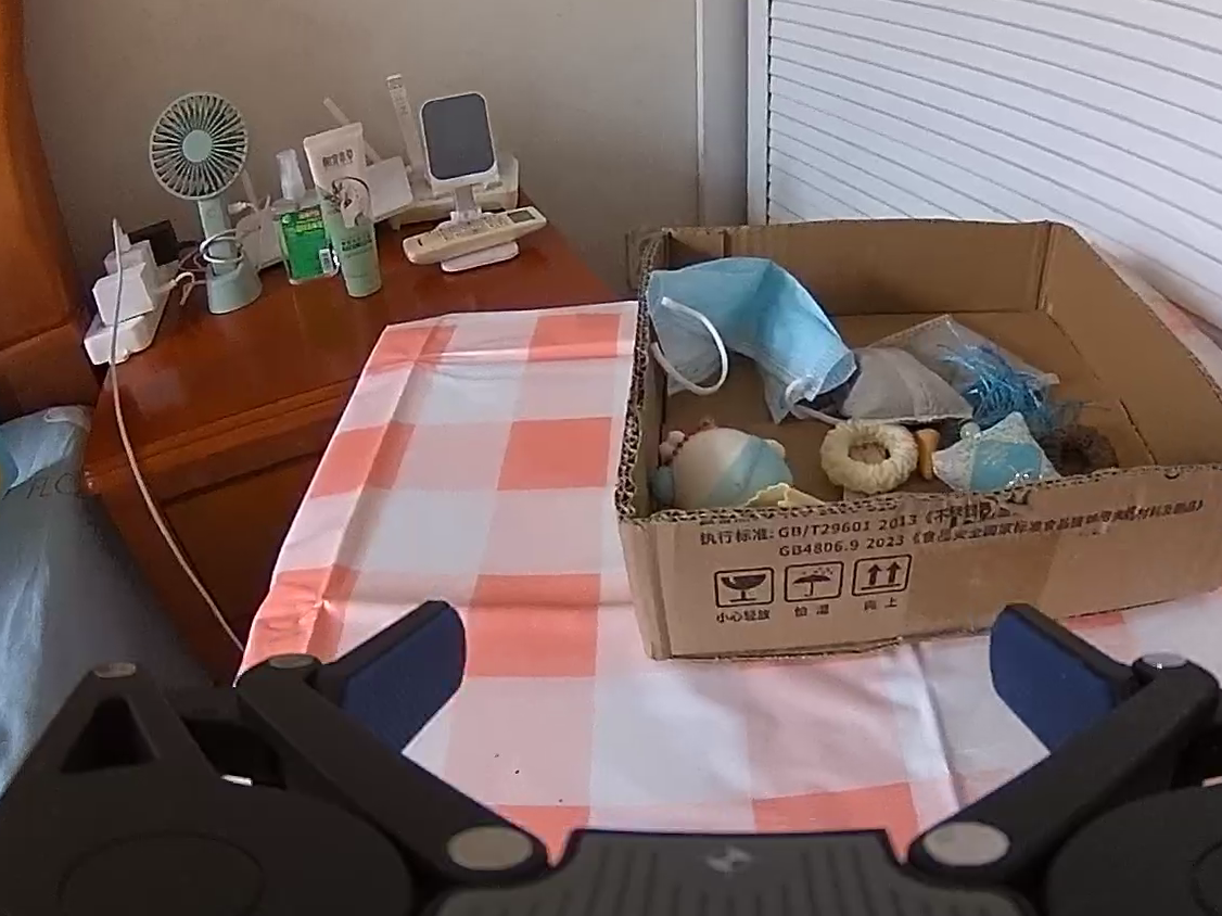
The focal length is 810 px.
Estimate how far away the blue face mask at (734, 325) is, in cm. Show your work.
Real size ~ 8.5 cm
Opposite edges: (696, 263), (787, 412)
Apparent size = sqrt((787 - 696)**2 + (412 - 263)**2) = 175 px
Distance = focal length * real size / apparent size = 810 * 8.5 / 175 = 39.3 cm
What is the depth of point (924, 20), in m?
0.71
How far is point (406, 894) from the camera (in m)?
0.05
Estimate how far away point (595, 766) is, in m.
0.27
